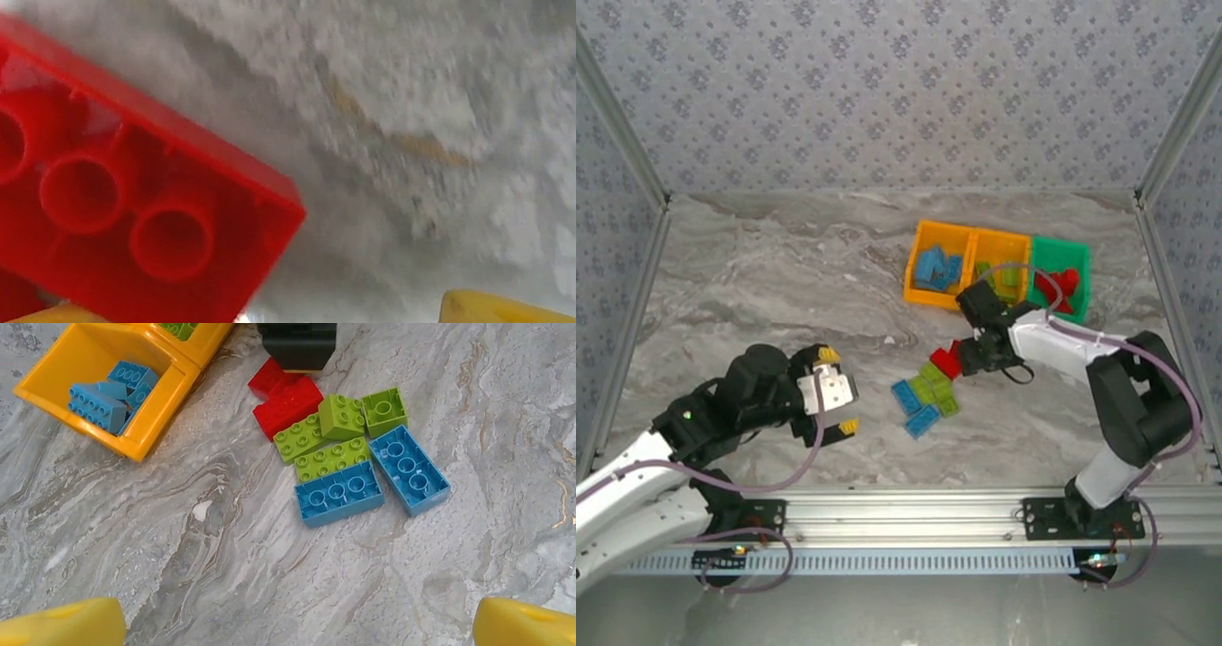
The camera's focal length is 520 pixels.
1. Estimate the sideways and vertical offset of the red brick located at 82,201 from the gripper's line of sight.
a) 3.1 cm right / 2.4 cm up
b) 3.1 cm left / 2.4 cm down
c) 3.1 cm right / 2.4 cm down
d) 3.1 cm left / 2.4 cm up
d
